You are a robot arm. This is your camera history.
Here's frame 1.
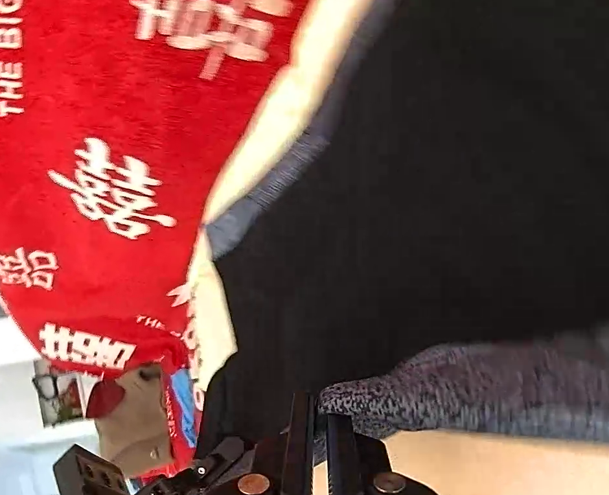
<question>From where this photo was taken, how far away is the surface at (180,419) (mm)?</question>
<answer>Approx. 978 mm</answer>
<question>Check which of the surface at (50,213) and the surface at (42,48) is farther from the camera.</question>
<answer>The surface at (50,213)</answer>
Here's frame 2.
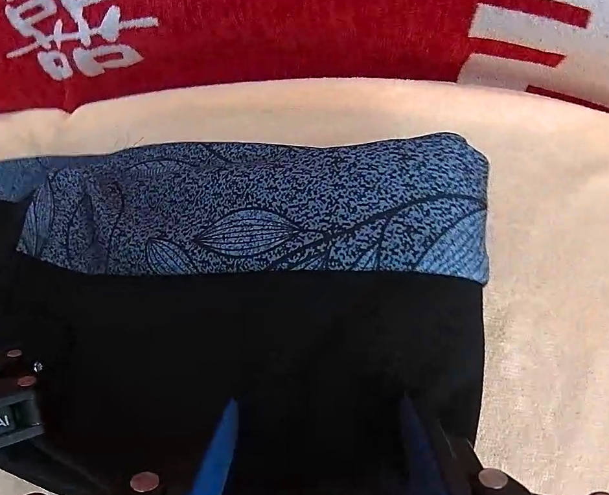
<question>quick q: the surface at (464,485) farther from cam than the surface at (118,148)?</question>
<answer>No</answer>
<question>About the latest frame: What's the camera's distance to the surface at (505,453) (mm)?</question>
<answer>Approx. 120 mm</answer>
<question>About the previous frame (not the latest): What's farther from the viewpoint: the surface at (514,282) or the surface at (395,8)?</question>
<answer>The surface at (395,8)</answer>
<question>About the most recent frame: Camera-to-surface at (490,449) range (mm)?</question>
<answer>Approx. 122 mm</answer>
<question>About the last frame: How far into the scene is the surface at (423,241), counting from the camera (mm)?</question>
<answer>Approx. 130 mm</answer>
